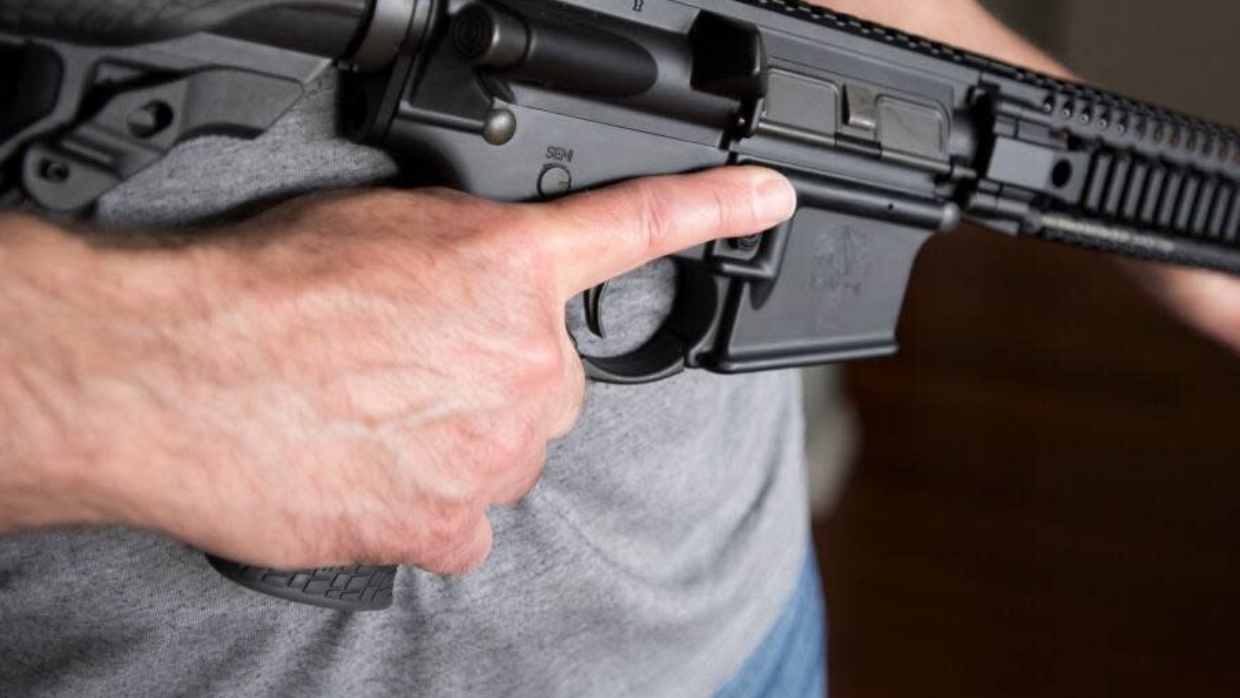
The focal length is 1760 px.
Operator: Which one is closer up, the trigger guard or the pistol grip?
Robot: The pistol grip.
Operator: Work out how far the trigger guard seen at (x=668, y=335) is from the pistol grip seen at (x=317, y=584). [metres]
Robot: It comes to 0.136 m.
